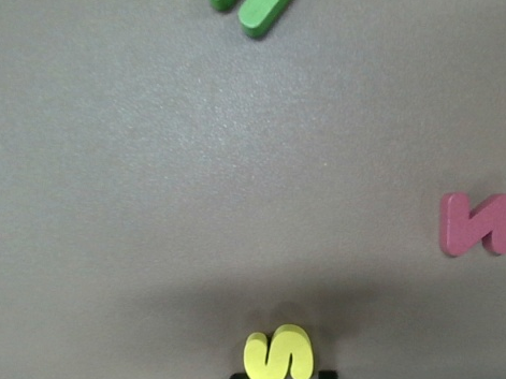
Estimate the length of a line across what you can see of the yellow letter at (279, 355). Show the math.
Physical size ≈ 2.4 cm
Endpoints: (244, 362), (312, 350)
Size in the image = √((312 - 244)² + (362 - 350)²) = 69 px
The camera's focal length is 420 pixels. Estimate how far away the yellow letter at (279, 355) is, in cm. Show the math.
Depth = focal length · physical size / size in the image = 420 · 2.4 / 69 = 14.6 cm
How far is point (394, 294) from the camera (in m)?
0.157
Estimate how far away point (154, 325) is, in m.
0.153
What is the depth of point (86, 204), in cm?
14.8
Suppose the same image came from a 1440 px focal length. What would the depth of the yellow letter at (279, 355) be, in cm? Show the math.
Depth = focal length · physical size / size in the image = 1440 · 2.4 / 69 = 50.1 cm
